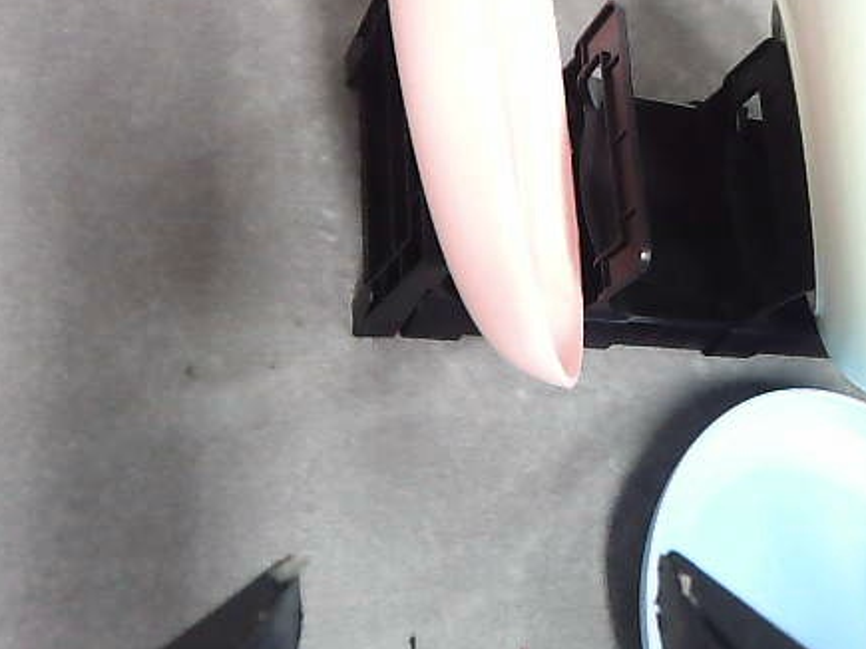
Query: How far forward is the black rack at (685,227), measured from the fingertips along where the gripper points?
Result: approximately 0.306 m
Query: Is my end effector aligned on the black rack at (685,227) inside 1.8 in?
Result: no
